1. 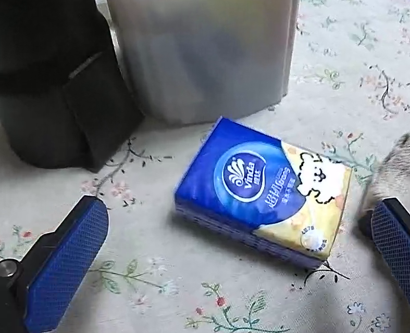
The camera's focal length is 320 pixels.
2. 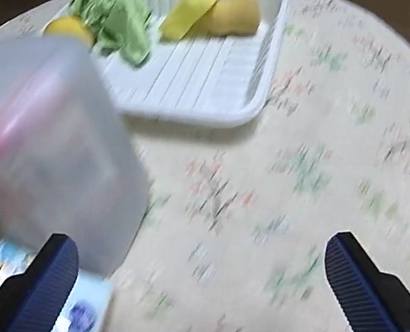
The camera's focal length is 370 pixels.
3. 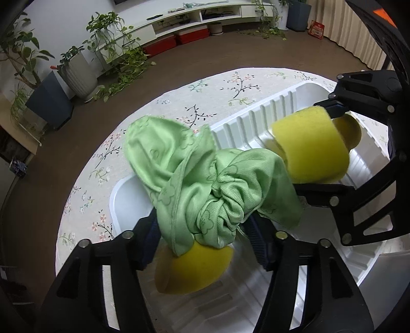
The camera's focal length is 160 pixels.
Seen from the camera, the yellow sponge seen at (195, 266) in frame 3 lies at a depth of 8.2 centimetres.
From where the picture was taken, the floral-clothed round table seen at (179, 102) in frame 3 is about 19.7 centimetres away.
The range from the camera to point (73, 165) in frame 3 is 81.7 centimetres.
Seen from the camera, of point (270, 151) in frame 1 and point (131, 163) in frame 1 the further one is point (131, 163) in frame 1.
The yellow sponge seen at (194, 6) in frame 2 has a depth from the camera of 32.0 centimetres.
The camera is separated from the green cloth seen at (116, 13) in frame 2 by 33.9 centimetres.
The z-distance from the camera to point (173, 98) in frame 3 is 20.2 centimetres.
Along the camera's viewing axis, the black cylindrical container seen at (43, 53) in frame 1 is 12.2 centimetres out.
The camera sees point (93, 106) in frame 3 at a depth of 107.5 centimetres.
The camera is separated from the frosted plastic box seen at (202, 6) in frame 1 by 13.0 centimetres.
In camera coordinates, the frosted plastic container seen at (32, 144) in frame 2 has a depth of 14.5 centimetres.
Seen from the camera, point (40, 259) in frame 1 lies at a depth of 7.9 centimetres.
